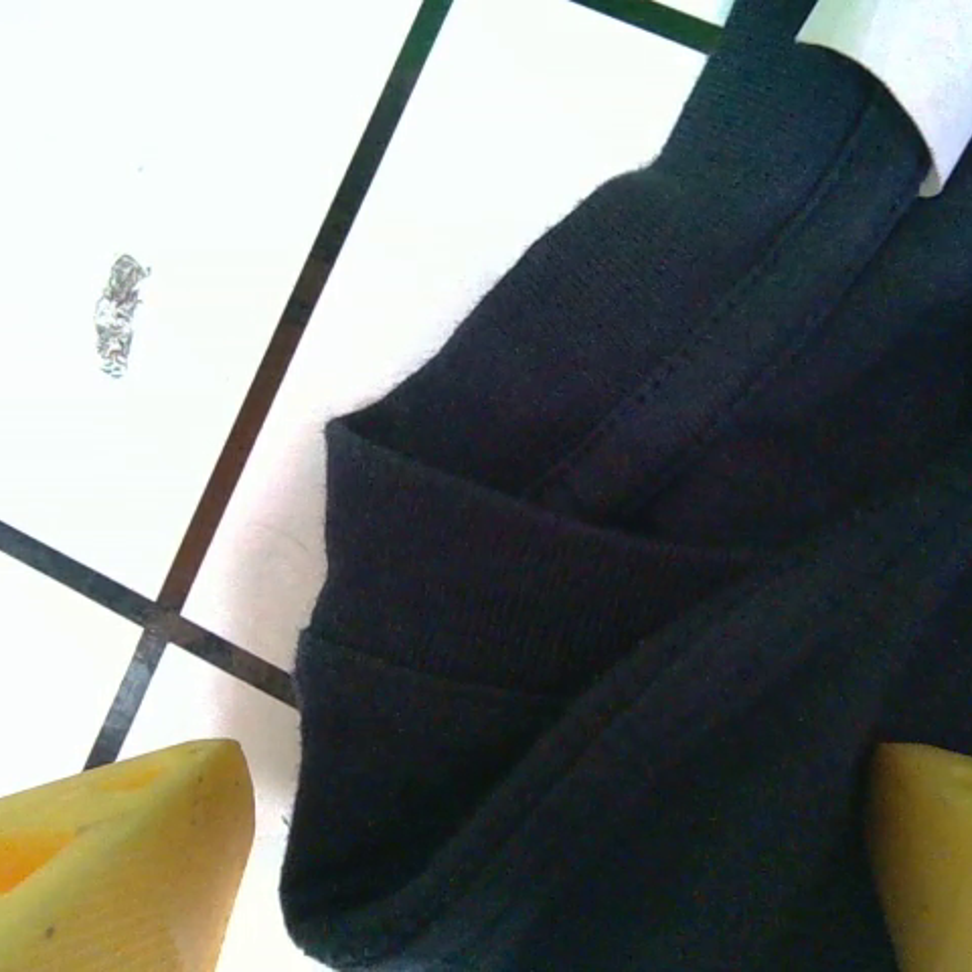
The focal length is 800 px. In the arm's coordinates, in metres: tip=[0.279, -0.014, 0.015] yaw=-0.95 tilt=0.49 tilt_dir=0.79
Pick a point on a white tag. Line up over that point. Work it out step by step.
White tag: pixel (922, 61)
Going straight down, the gripper lands at: (554, 782)
Offset right in the picture: about 0.042 m
Offset up in the picture: about 0.081 m
Picture right, in the arm's axes = (cos(yaw), sin(yaw)) = (cos(-0.95), sin(-0.95)) = (0.582, -0.813)
Picture up, in the arm's axes = (-sin(yaw), cos(yaw)) = (0.813, 0.582)
Move = offset right * picture right + offset up * picture up = 0.042 * (0.582, -0.813) + 0.081 * (0.813, 0.582) = (0.090, 0.013) m
New position = tip + move = (0.279, -0.014) + (0.090, 0.013) = (0.369, -0.001) m
Length of the move = sqrt(0.090^2 + 0.013^2) = 0.091 m
Lined up before moving (within 0.02 m)? 0.091 >= 0.02, so no
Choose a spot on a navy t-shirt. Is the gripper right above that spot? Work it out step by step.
Navy t-shirt: pixel (709, 507)
Going straight down, the gripper lands at: (554, 782)
Offset right in the picture: about 0.019 m
Offset up in the picture: about 0.032 m
Picture right, in the arm's axes = (cos(yaw), sin(yaw)) = (cos(-0.95), sin(-0.95)) = (0.582, -0.813)
Picture up, in the arm's axes = (-sin(yaw), cos(yaw)) = (0.813, 0.582)
Move = offset right * picture right + offset up * picture up = 0.019 * (0.582, -0.813) + 0.032 * (0.813, 0.582) = (0.037, 0.003) m
New position = tip + move = (0.279, -0.014) + (0.037, 0.003) = (0.316, -0.011) m
Length of the move = sqrt(0.037^2 + 0.003^2) = 0.037 m
Lined up (within 0.02 m)? 0.037 >= 0.02, so no
